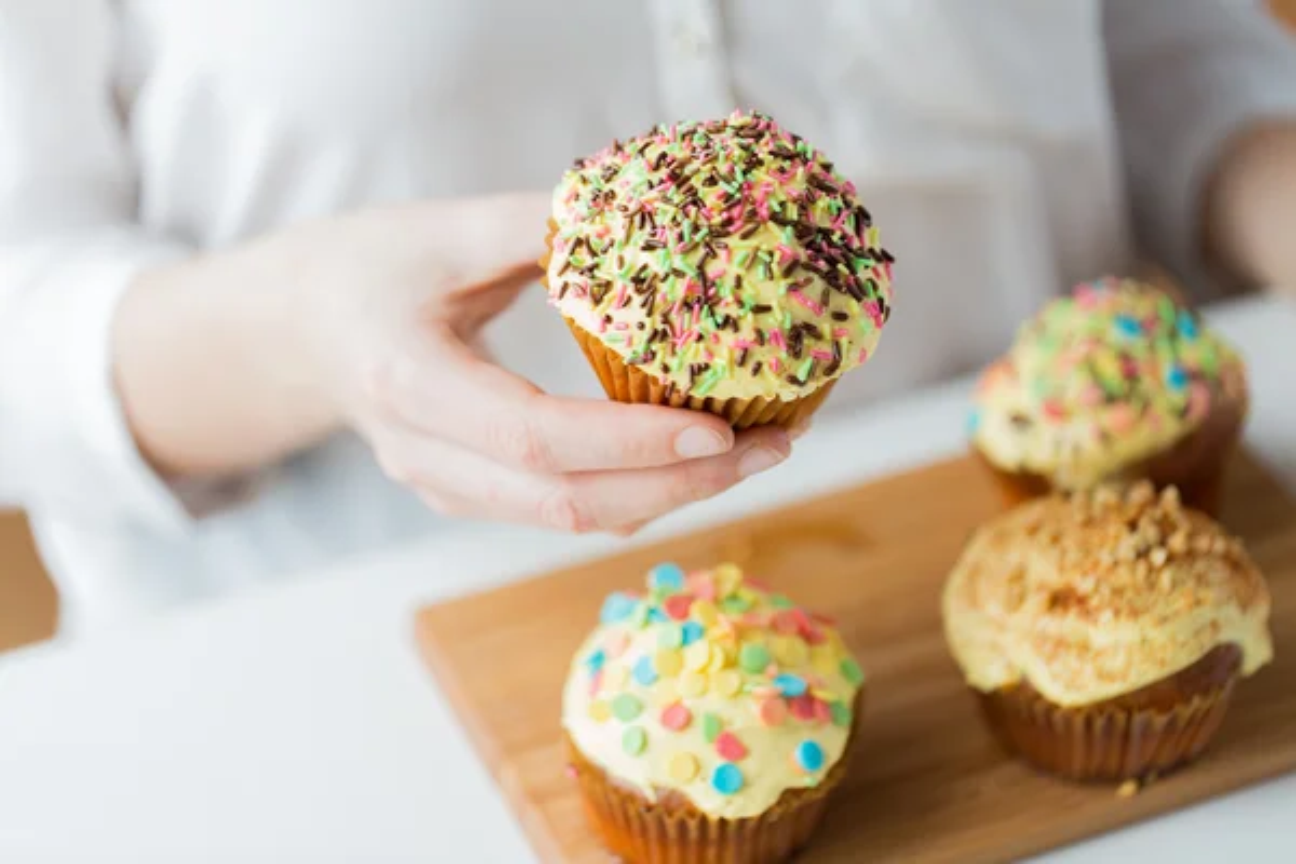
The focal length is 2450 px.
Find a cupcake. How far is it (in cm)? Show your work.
Position in the image: (716, 271)
Endpoints: (551, 219), (884, 322)
Apparent size = sqrt((884 - 551)**2 + (322 - 219)**2) = 349 px
Physical size ~ 7.0 cm
Distance from the camera = focal length * physical size / apparent size = 2450 * 7.0 / 349 = 49.1 cm
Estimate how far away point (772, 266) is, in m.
0.486
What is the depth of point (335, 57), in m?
0.598
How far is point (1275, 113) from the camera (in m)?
0.693
